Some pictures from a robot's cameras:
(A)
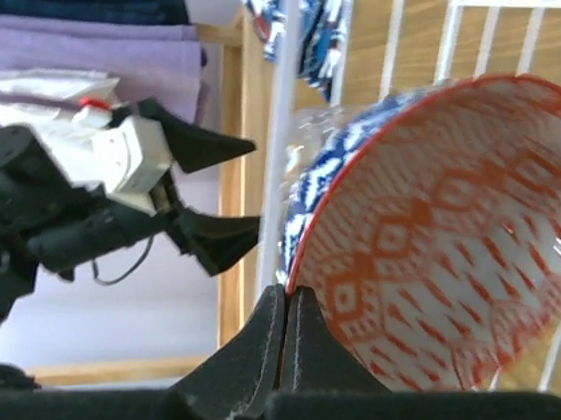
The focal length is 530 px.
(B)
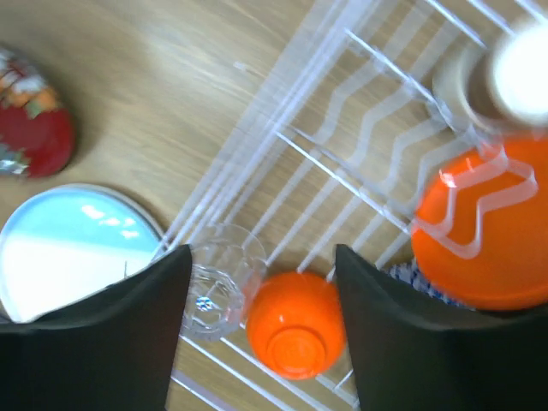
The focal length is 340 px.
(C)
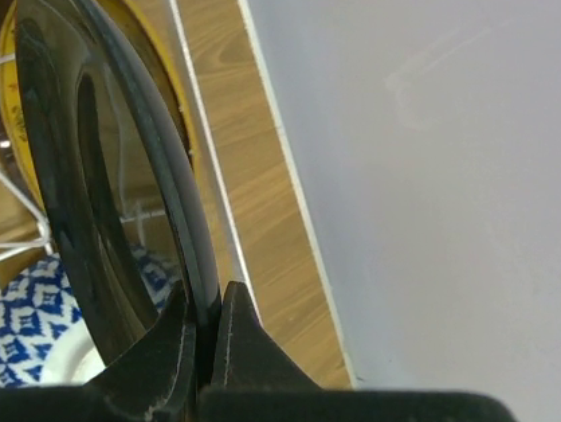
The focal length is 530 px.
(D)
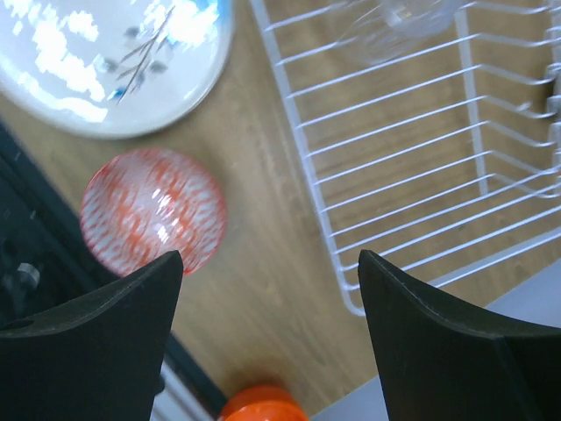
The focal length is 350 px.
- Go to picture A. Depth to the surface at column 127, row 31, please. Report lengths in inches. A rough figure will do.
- 27 in.
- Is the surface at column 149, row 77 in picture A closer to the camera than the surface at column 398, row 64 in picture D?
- No.
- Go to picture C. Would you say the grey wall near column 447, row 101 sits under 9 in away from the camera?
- No.
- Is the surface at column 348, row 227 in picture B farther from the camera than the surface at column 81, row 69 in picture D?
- Yes.
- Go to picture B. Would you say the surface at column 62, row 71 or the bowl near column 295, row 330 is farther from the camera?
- The surface at column 62, row 71.
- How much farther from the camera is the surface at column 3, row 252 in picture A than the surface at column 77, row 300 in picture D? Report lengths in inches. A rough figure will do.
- 14 in.
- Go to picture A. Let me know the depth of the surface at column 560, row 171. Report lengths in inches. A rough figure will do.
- 7 in.
